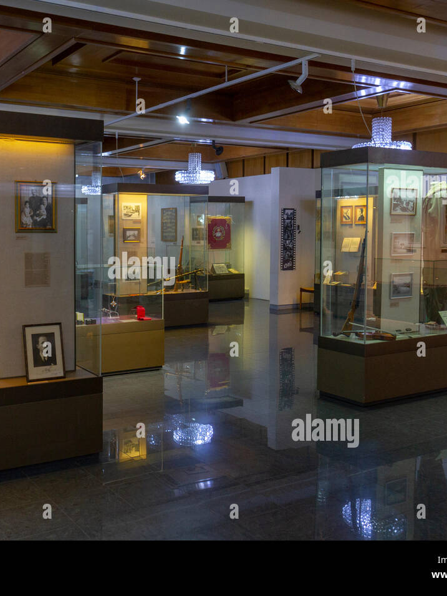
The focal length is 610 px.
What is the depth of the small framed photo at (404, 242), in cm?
675.8
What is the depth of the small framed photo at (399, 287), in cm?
673.0
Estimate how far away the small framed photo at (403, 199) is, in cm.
672.7
